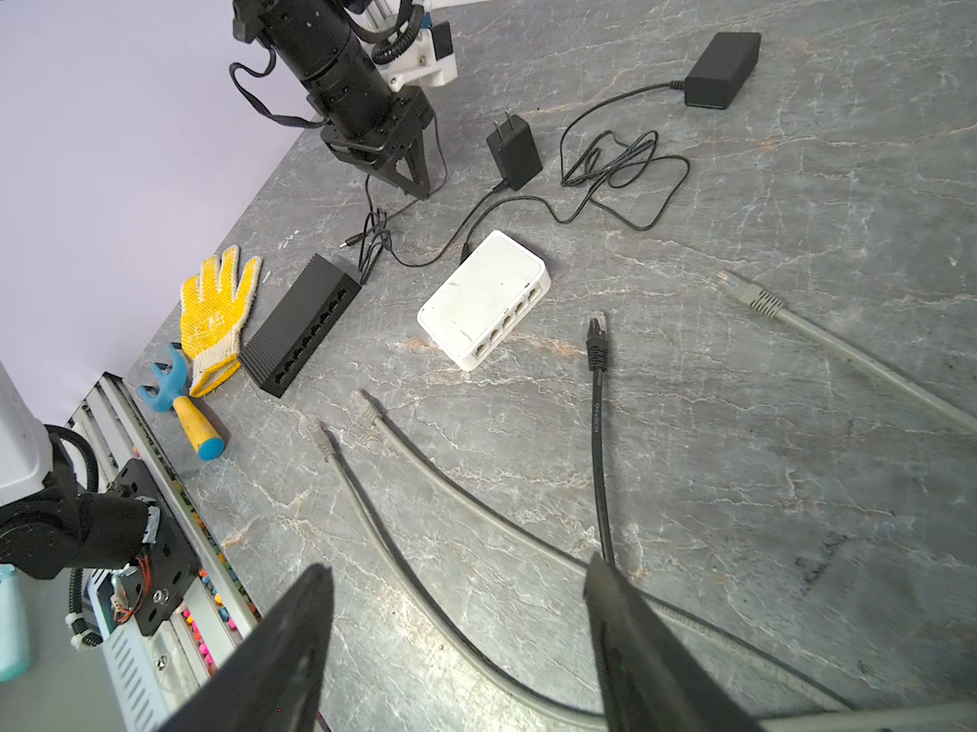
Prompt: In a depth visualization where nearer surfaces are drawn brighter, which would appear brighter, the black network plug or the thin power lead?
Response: the black network plug

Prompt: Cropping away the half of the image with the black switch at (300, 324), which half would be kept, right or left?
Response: right

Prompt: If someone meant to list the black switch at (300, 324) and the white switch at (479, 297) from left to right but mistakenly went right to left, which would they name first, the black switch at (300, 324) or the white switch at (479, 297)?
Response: the white switch

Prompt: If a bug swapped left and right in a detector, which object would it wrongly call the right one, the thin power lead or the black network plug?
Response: the thin power lead

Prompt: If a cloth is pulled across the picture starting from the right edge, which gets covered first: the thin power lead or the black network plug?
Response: the black network plug

